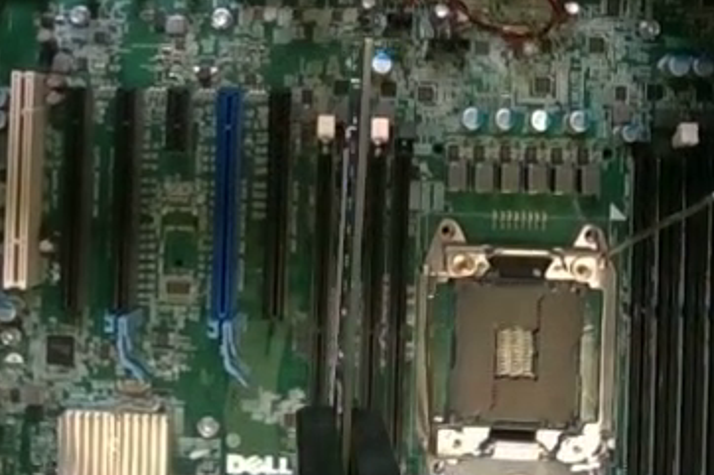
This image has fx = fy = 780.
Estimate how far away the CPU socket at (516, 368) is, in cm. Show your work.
Actual size ≈ 7.6 cm
Opposite edges: (420, 366), (611, 370)
Size in pixels = √((611 - 420)² + (370 - 366)²) = 191 px
Distance from the camera = focal length · actual size / size in pixels = 780 · 7.6 / 191 = 31.0 cm
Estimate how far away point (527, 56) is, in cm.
31.0
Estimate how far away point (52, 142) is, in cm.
32.1
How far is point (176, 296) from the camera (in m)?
0.32
